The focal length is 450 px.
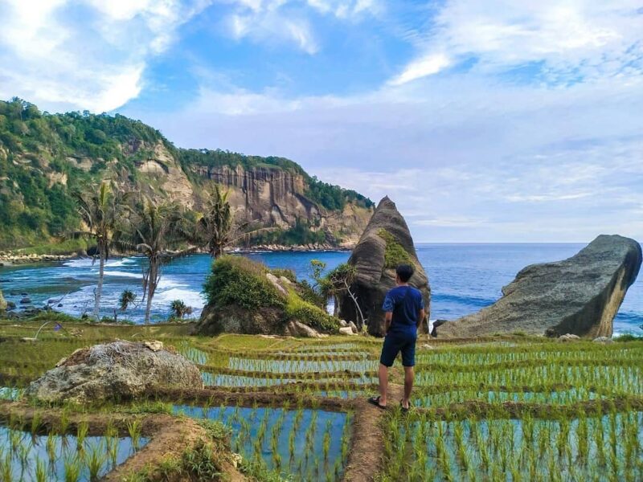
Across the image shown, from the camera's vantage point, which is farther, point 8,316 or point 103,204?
point 8,316

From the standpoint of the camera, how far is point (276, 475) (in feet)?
17.0

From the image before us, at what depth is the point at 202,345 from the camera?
1608cm

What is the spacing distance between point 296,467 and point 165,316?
35.6 m

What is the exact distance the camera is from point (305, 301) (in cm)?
2384

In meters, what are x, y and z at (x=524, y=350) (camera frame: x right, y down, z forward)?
(6.86, 3.71, 15.21)

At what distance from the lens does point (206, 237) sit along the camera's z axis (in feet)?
90.8

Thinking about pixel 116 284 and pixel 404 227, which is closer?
pixel 404 227

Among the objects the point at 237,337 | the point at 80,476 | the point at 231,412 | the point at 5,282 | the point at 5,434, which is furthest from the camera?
the point at 5,282

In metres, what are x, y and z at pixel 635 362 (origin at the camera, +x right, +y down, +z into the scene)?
(8.60, 3.34, 12.33)

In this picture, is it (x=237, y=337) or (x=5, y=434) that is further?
(x=237, y=337)

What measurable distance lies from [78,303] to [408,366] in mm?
43792

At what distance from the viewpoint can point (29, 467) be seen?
5367 millimetres

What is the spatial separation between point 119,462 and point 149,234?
76.6ft

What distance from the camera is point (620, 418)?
24.7ft

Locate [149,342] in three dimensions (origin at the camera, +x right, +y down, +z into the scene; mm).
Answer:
(-3614, 2141, 9477)

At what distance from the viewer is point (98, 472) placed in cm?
515

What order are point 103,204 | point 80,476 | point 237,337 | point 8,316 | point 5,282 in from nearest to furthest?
point 80,476 → point 237,337 → point 103,204 → point 8,316 → point 5,282

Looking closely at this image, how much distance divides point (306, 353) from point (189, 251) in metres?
15.2

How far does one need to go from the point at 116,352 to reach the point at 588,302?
2411 centimetres

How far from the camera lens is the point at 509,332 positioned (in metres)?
25.2

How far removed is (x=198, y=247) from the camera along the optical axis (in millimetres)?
28438

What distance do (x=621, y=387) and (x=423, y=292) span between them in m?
19.7
